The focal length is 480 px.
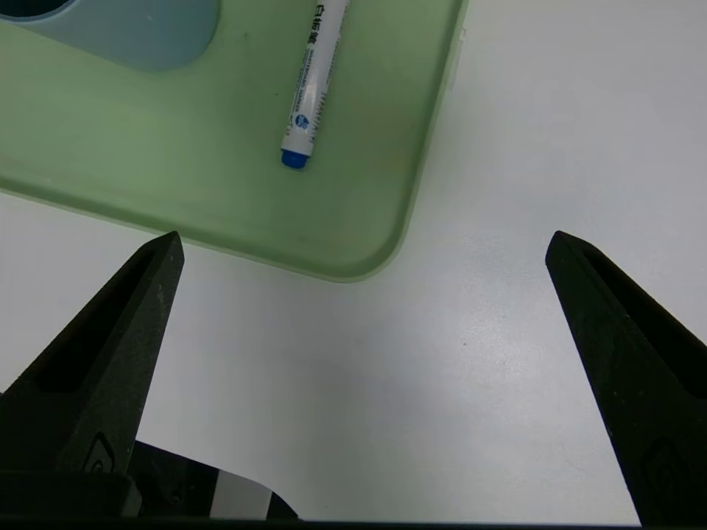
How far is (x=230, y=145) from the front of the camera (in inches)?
10.42

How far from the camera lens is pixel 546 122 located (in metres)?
0.246

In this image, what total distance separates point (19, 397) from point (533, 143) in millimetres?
243

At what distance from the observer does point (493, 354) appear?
268 millimetres

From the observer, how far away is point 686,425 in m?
0.073

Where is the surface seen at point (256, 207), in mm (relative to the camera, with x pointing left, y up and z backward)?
(55, 32, -269)

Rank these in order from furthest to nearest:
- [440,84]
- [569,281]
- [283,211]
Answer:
[283,211]
[440,84]
[569,281]

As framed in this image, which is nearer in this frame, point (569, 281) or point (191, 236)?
point (569, 281)

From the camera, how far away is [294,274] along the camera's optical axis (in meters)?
0.274

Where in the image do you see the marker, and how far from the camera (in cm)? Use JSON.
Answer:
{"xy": [309, 87], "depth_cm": 23.9}

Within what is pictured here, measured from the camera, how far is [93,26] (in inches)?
6.84

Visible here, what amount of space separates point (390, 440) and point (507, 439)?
0.065 metres

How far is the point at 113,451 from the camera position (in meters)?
0.078

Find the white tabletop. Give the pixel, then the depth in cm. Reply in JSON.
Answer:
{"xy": [509, 147], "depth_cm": 25.0}

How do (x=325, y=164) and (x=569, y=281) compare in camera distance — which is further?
(x=325, y=164)

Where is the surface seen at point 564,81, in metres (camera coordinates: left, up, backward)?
(-0.104, 0.091, -0.242)

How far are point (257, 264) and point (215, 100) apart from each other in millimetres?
95

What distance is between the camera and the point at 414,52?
246 millimetres

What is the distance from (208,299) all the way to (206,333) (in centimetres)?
2.1
